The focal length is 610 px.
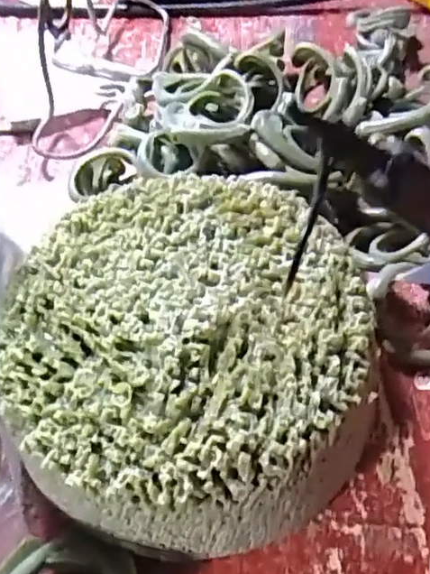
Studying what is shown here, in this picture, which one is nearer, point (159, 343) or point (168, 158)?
point (159, 343)

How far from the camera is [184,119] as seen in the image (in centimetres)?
20.1

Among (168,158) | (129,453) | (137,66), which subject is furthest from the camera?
(137,66)

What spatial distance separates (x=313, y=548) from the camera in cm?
16.3

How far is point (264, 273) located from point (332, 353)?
0.096 ft

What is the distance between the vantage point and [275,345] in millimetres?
152

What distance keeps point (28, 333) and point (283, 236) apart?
0.074 meters

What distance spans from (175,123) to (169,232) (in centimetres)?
4.8

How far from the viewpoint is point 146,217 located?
0.176m

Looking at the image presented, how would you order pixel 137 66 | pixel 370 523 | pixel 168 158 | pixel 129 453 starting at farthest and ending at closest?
pixel 137 66 → pixel 168 158 → pixel 370 523 → pixel 129 453

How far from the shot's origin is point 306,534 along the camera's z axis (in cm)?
16.5

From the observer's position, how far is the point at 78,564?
15.9 cm

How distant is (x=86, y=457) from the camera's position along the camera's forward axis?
14.1 cm

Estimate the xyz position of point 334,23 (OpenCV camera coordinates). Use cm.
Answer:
(5.7, -12.5, 29.6)

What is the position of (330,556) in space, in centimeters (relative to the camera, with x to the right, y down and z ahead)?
(3.1, 7.3, 16.1)

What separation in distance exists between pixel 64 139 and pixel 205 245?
0.126 meters

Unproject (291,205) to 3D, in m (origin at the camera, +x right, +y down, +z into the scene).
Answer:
(0.023, -0.024, 0.179)

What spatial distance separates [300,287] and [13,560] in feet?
0.336

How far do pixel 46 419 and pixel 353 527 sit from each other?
0.089 metres

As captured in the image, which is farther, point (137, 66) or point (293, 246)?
point (137, 66)

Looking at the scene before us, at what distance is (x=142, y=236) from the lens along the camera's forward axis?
0.173m

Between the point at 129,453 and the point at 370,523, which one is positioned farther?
the point at 370,523

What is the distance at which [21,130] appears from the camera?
0.877ft
